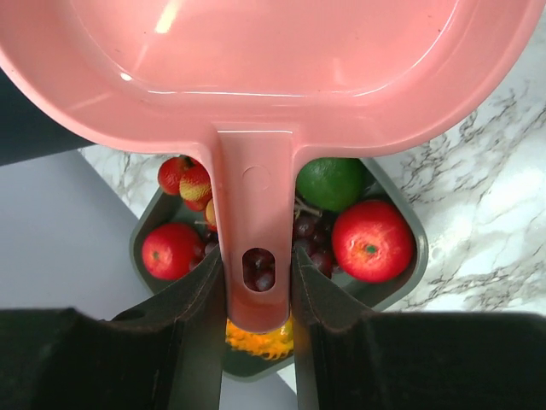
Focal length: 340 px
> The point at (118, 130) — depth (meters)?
0.101 metres
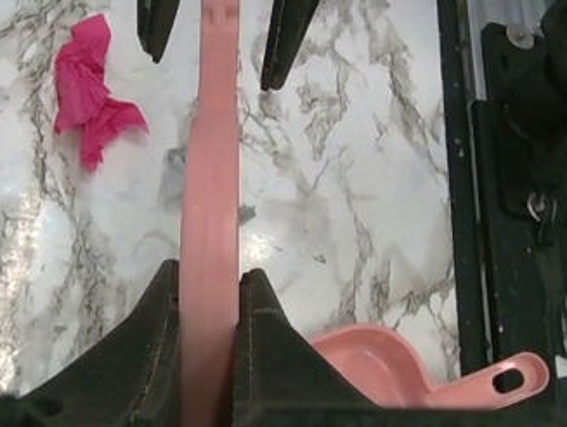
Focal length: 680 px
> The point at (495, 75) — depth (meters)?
0.614 metres
